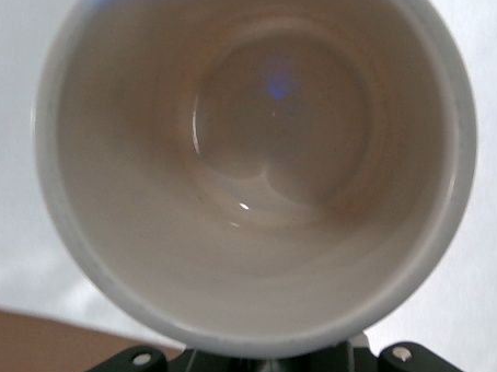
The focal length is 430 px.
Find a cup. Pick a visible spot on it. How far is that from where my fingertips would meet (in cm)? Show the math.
Where the fingertips would meet: pixel (284, 308), depth ≈ 16.4 cm
Cup: pixel (255, 118), depth ≈ 17.4 cm
Forward = object depth − fingertip depth = 17.4 − 16.4 = 1.0 cm
Right of the fingertips ≈ -1.2 cm
Down from the fingertips ≈ -7.4 cm
Total distance = √(forward² + right² + down²) = √(1.0² + (-1.2)² + (-7.4)²) = 7.6 cm
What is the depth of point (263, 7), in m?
0.148
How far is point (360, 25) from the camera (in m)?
0.136
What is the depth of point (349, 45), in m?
0.164
